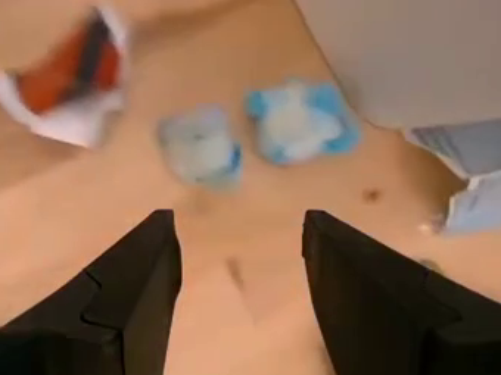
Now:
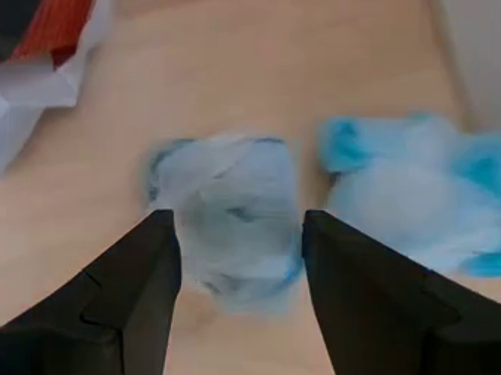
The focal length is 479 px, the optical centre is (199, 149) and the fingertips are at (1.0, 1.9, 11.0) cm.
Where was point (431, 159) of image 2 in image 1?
[296, 101]
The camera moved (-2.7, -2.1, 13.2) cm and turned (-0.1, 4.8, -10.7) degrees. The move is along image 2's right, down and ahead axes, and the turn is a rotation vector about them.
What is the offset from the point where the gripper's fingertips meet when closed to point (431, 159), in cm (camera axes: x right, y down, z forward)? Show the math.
In image 1: (296, 101)
Lens distortion: small
Corrected for the turn = (296, 101) rotated by (0.1, -4.8, 10.7) degrees = (262, 116)
Shift in x = 262 - 431 = -169 px
Pixels from centre = 262 - 199 = 63 px
Depth = (focal length * move right - pixels from centre * move ahead) / shift = (479 * (-2.7) - 63 * 13.2) / (-169) = (-1293.3 - 831.6) / (-169) = -2124.9 / (-169) = 12.6 cm
Right of the camera = (x - centre x) * depth / focal length = (431 - 199) * 12.6 / 479 = 6.1 cm
Down from the camera = (y - centre y) * depth / focal length = (159 - 149) * 12.6 / 479 = 0.3 cm
From the fingertips = (right, down, depth) - fingertips = (6.1, 0.3, 12.6) - (1.0, 1.9, 11.0) = (5.1, -1.6, 1.6) cm
If I closed now, would that point be between the fingertips? no
